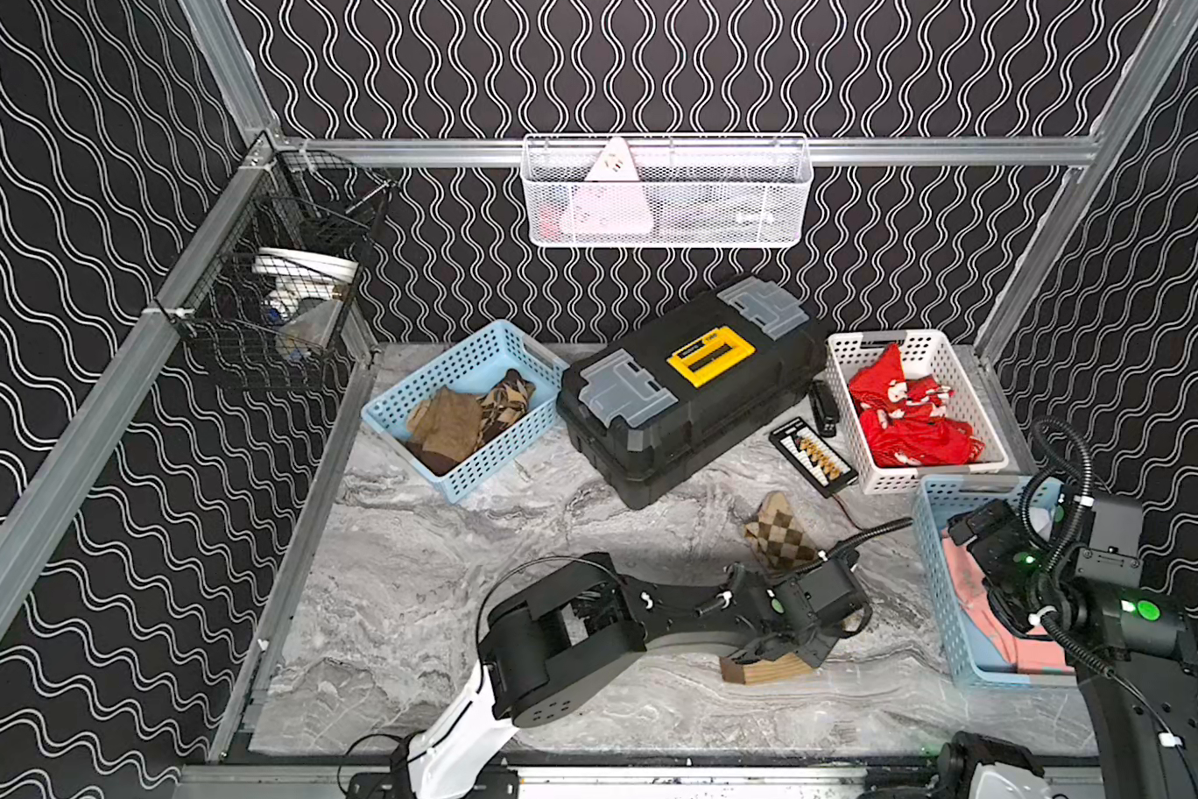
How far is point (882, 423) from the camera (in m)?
1.00
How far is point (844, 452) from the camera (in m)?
1.07
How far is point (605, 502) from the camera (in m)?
1.02
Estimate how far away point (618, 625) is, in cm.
50.4
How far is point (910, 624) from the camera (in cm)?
90.0
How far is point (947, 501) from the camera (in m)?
0.98
